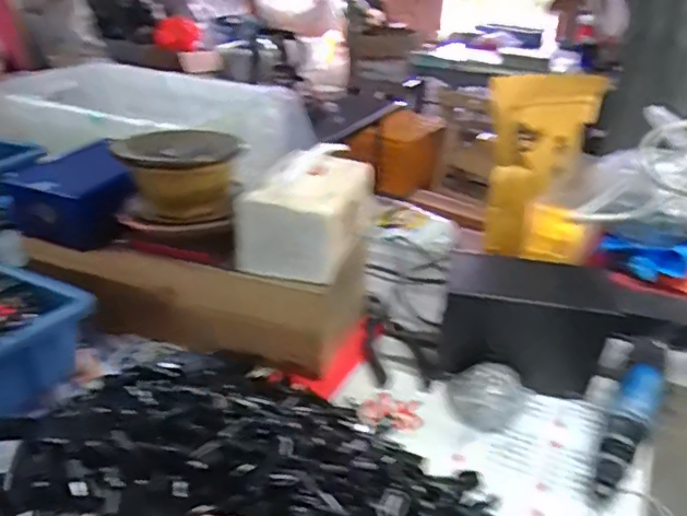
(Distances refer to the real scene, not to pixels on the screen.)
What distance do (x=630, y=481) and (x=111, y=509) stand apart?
1.278 feet

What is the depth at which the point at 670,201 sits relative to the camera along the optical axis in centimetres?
76.3

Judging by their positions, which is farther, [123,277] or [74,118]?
[74,118]

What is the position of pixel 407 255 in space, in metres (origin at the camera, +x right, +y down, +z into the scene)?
(0.086, -0.004, 0.821)

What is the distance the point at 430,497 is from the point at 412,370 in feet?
0.619

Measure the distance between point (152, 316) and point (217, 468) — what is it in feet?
0.997

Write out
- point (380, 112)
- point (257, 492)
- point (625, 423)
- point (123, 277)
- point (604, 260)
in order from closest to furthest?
1. point (257, 492)
2. point (625, 423)
3. point (123, 277)
4. point (604, 260)
5. point (380, 112)

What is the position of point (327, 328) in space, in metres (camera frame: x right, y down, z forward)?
(-0.015, 0.066, 0.581)

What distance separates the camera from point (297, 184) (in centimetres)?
54.9

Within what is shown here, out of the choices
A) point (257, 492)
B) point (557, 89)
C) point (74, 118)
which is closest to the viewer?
point (257, 492)

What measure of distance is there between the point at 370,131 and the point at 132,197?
1.688 meters

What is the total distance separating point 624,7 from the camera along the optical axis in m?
2.335

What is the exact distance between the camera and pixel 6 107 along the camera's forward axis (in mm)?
1161

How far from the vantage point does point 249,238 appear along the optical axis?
57.6cm

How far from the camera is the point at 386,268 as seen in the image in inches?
30.73

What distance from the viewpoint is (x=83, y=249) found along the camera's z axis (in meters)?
0.632

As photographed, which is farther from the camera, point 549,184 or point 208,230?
point 549,184

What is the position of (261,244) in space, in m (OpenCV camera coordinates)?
(-0.075, -0.013, 0.577)

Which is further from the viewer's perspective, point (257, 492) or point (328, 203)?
point (328, 203)

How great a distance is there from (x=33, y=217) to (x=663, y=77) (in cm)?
164.6

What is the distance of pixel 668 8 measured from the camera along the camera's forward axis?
1589mm

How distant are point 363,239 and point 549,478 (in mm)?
290

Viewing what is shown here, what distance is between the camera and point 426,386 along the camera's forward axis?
59.7 centimetres
